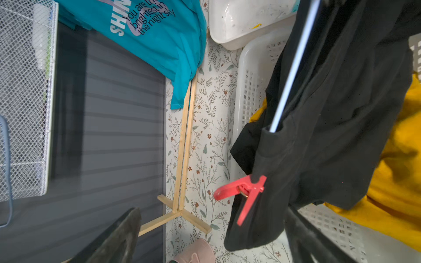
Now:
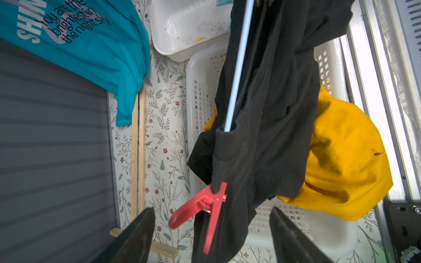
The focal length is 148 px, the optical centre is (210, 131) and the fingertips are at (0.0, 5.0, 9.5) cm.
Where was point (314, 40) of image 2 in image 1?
[411, 28]
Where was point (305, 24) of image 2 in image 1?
[402, 8]
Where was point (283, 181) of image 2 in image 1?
[335, 188]
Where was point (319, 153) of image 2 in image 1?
[395, 165]
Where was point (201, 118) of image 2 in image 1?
[248, 108]
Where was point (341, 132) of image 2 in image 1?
out of view
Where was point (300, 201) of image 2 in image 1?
[356, 216]
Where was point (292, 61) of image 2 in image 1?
[368, 59]
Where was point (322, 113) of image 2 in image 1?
[411, 116]
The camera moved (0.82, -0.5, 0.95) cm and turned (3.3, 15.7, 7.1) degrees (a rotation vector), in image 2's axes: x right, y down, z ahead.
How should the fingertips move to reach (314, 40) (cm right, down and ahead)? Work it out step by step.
Match in image 1: (411, 28)
Lens distortion: small
Without the rotation = (411, 28) rotated by (-3.3, -15.7, -7.1) degrees = (312, 47)
Shift in y = 47 - 40 = 7 px, too small to triangulate
Estimated depth ≈ 19.3 cm
Right of the camera ≈ 13.6 cm
Down from the camera ≈ -11.1 cm
From the fingertips = (right, down, depth) - fingertips = (13.6, -11.1, 19.3) - (0.0, 5.0, 9.5) = (13.6, -16.1, 9.8) cm
Would closing now pinch that exact spot? no
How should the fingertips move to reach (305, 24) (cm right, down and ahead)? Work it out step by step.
Match in image 1: (402, 8)
Lens distortion: small
Without the rotation = (402, 8) rotated by (-3.3, -15.7, -7.1) degrees = (305, 32)
Shift in y = 32 - 24 = 8 px, too small to triangulate
Estimated depth ≈ 18.3 cm
Right of the camera ≈ 11.8 cm
Down from the camera ≈ -12.4 cm
From the fingertips = (right, down, depth) - fingertips = (11.8, -12.4, 18.3) - (0.0, 5.0, 9.5) = (11.8, -17.4, 8.8) cm
Would closing now pinch that exact spot? no
